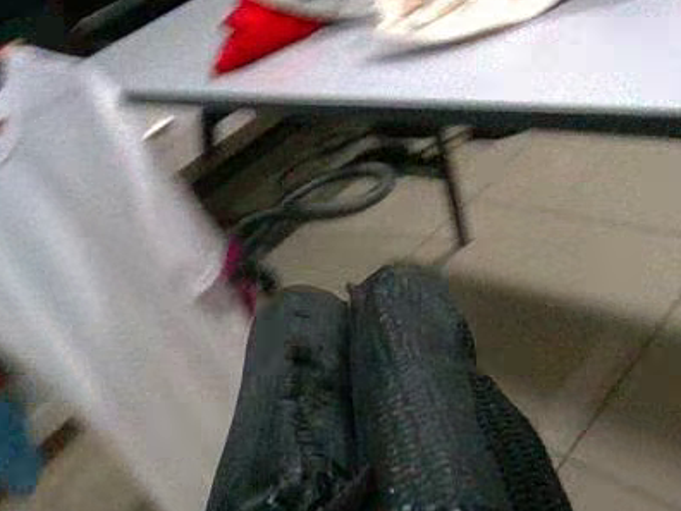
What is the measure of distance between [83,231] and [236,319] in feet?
0.66

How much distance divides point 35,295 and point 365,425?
2.558ft

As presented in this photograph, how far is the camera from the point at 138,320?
825mm

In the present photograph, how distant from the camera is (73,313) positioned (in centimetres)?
78.8

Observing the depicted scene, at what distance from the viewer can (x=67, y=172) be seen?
722 mm

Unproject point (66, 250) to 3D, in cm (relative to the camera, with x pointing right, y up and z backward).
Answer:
(-30.5, 0.6, -76.1)

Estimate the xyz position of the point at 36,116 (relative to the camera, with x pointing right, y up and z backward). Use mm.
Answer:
(-306, 140, -688)

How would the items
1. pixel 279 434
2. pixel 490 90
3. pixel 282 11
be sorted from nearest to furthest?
pixel 279 434 → pixel 490 90 → pixel 282 11

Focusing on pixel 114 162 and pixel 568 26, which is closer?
pixel 568 26

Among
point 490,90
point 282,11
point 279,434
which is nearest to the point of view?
point 279,434

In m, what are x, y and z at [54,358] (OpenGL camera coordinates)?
(-0.328, -0.118, -0.783)

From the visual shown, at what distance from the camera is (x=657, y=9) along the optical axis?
17.78 inches

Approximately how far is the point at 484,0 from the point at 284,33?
22.2 cm

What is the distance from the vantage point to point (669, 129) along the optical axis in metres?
0.37

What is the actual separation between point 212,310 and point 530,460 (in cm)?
76.7

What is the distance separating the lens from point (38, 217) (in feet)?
2.42

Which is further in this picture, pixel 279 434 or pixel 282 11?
pixel 282 11

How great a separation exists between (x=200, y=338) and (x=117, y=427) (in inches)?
5.62

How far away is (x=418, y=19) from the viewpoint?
52.8 centimetres

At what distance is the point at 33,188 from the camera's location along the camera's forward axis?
72.2cm

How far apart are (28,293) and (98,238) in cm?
10.0

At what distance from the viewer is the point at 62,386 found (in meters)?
0.78
